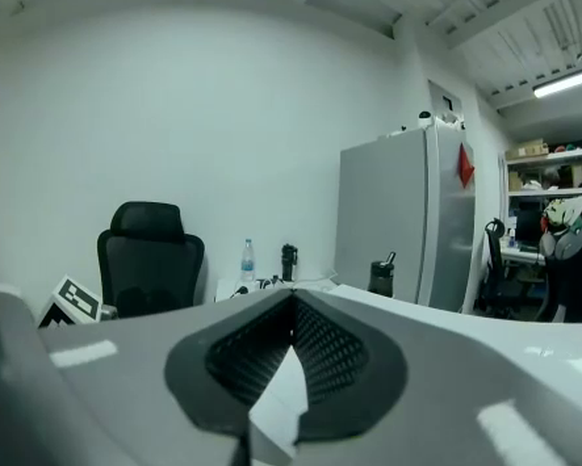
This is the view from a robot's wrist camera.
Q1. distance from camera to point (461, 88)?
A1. Roughly 111.1 centimetres.

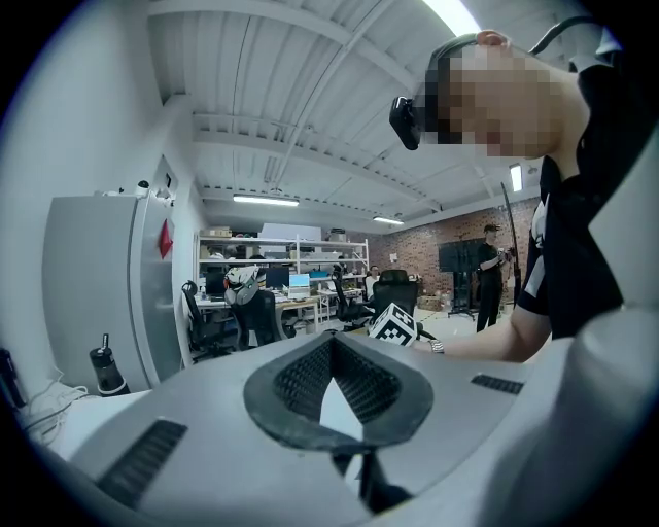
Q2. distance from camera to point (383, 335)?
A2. Roughly 24.6 centimetres.

